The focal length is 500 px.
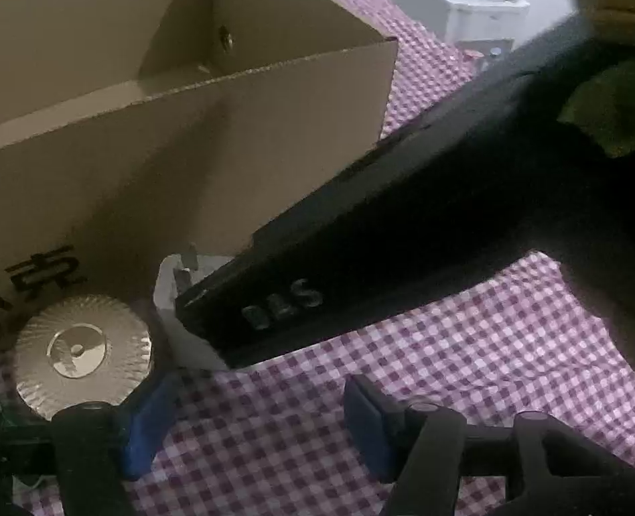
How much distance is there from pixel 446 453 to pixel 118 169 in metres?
0.146

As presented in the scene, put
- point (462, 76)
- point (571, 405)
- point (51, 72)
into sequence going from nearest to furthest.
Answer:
point (571, 405), point (51, 72), point (462, 76)

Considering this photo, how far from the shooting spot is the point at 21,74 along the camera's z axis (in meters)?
0.300

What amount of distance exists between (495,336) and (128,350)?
0.173m

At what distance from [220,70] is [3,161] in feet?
0.875

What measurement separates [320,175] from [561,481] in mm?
187

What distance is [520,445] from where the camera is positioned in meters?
0.084

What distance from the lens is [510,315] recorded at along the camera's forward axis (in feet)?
0.818

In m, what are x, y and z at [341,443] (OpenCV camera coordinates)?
(0.011, 0.076, 0.198)

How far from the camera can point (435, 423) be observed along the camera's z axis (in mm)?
97

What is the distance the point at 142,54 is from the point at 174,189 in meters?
0.215

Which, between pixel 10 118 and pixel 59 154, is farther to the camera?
pixel 10 118

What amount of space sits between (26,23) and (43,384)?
26.1cm

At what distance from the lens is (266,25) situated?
29.4cm

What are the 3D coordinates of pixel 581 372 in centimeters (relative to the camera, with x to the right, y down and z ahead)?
(13.8, 5.8, 23.0)

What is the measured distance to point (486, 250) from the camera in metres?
0.081

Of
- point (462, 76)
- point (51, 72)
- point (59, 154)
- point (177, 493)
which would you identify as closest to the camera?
point (59, 154)

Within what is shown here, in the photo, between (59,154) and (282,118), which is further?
(282,118)

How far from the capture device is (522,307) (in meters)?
0.253

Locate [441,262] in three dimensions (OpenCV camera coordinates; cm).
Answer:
(2.1, 0.1, 8.5)

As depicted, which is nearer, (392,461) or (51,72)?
(392,461)

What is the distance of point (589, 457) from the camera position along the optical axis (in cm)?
7.8

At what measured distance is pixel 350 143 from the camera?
231 millimetres
